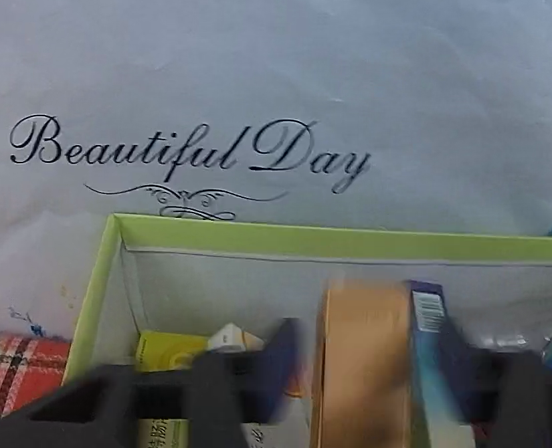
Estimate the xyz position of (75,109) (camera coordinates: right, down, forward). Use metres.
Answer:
(-0.090, -0.049, 0.205)

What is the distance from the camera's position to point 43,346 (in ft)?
0.922

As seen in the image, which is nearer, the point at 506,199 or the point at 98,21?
the point at 98,21

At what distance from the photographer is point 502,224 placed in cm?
25.6

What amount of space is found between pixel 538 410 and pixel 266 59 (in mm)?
168

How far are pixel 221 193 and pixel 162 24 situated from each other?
84 millimetres

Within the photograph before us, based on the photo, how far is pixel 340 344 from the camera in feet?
0.453

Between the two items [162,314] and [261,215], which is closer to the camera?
[261,215]

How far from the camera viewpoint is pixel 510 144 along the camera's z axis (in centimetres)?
22.7

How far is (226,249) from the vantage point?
248 millimetres

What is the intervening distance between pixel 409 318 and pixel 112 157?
0.151 m

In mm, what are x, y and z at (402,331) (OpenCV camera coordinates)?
(36, 32, 139)

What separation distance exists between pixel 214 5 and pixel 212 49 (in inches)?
0.73

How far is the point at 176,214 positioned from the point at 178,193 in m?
0.013

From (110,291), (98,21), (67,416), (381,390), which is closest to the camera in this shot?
(67,416)

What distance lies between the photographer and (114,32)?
7.35 inches

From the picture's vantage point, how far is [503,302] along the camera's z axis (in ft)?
0.916

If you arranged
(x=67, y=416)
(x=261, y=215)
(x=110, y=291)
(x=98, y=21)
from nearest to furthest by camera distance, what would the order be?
(x=67, y=416) → (x=98, y=21) → (x=110, y=291) → (x=261, y=215)

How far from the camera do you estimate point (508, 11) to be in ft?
0.612

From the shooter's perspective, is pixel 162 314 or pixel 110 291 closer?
pixel 110 291

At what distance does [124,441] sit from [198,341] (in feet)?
0.644

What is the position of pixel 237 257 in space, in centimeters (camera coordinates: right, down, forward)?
(-2.0, 1.7, 25.1)

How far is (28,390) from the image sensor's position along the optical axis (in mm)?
249
